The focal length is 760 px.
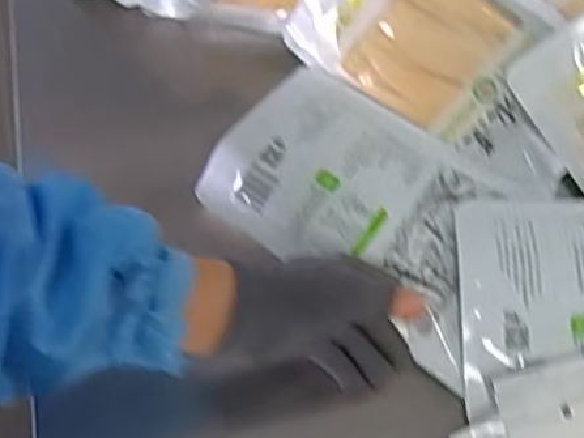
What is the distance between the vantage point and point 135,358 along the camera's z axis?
421 mm

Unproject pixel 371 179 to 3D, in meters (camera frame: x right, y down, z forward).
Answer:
(0.060, -0.029, 0.569)

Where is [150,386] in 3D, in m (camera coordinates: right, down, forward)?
(-0.109, 0.128, 0.588)

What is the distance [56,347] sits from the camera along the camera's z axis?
394mm

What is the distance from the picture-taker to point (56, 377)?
424 mm

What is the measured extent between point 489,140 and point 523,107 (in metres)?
0.039

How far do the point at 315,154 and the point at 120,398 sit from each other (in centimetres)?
23.8

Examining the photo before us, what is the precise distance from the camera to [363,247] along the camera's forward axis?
55.3 centimetres

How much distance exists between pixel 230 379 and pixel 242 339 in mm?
142

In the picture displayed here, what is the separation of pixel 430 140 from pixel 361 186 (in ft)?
0.231

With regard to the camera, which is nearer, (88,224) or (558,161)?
(88,224)

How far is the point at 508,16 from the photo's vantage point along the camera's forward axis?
0.582m

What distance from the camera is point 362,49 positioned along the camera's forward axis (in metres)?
0.607

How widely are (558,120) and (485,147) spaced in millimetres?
60

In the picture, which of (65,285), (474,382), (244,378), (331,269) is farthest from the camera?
(244,378)

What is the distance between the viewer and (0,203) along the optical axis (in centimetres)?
39.7

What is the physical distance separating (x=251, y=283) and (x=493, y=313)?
0.186m

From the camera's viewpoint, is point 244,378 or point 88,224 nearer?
point 88,224

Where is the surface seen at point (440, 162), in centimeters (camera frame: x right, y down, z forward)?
(11.5, -4.4, 58.7)

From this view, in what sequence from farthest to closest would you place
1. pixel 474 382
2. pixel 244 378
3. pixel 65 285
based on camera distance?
pixel 244 378 → pixel 474 382 → pixel 65 285

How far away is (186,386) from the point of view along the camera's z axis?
592 millimetres

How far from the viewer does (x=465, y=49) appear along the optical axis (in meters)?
0.594

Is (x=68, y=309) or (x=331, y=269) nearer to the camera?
(x=68, y=309)
